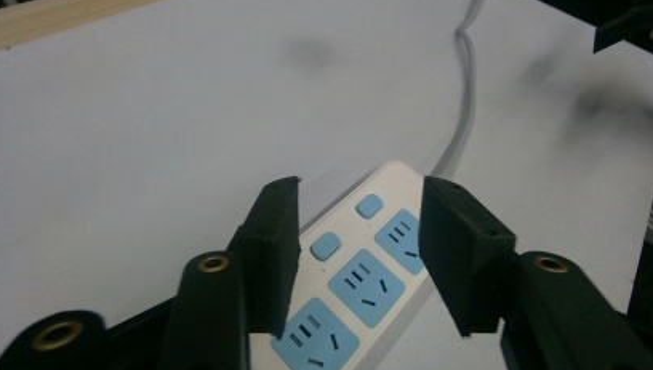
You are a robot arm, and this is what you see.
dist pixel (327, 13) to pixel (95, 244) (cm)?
Close to 33 centimeters.

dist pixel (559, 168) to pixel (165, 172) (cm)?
Close to 34 centimeters.

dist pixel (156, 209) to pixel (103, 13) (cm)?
Close to 23 centimeters.

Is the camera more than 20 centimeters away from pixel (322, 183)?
yes

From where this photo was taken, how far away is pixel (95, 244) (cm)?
Roughly 22 centimeters.

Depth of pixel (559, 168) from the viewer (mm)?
The camera is 320 millimeters from pixel (559, 168).

